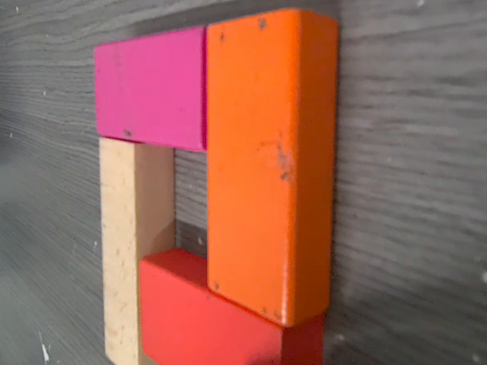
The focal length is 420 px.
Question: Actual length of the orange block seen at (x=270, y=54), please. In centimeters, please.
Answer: 6.0

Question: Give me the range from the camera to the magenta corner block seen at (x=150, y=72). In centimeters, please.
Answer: 11.4

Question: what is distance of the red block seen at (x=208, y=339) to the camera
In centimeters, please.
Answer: 10.6

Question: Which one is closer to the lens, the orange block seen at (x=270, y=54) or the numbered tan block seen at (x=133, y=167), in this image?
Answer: orange block

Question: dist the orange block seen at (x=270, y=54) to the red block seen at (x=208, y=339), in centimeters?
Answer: 6.8

